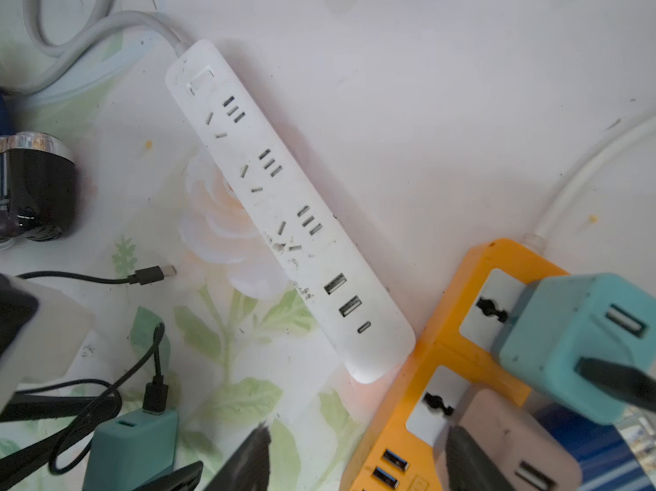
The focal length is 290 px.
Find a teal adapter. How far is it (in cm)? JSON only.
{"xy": [576, 318], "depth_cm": 9.3}
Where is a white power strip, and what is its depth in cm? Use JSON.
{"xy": [352, 307], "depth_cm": 15.7}
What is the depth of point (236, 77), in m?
0.184
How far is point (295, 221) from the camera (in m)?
0.167
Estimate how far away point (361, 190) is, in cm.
18.7
